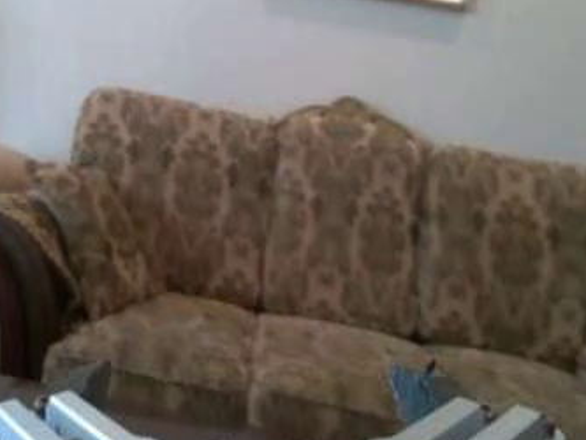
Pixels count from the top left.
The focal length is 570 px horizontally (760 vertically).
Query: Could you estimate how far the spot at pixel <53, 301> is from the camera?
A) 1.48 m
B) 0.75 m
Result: A
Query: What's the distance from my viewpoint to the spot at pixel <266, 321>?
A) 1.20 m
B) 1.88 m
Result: B
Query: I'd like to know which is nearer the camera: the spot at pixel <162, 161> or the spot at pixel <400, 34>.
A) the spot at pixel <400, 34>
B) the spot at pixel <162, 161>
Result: B
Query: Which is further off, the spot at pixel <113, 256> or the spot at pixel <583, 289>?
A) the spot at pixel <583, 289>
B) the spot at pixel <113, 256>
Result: A
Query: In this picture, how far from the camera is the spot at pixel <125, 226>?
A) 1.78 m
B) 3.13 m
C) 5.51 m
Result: A
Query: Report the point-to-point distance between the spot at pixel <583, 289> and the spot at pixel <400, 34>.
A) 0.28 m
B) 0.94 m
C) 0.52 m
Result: B
